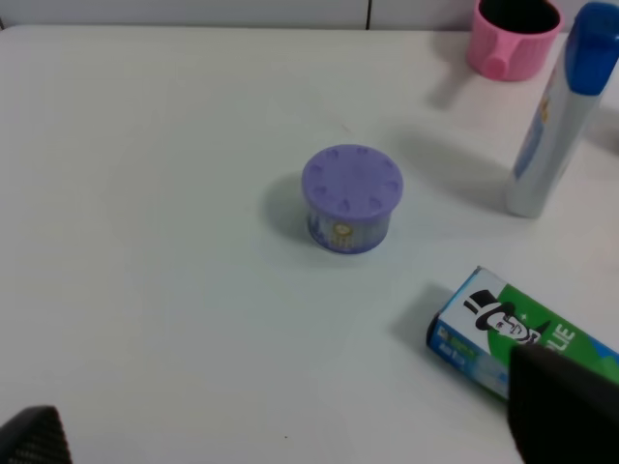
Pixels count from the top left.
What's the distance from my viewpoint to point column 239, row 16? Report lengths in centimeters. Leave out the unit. 69.6
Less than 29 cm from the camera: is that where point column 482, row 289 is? no
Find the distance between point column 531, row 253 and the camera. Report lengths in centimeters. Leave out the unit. 47.5
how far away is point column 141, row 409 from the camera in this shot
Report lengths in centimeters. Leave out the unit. 39.3
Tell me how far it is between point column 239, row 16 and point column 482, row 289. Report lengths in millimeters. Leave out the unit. 461
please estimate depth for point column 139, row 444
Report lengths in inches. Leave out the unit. 14.8
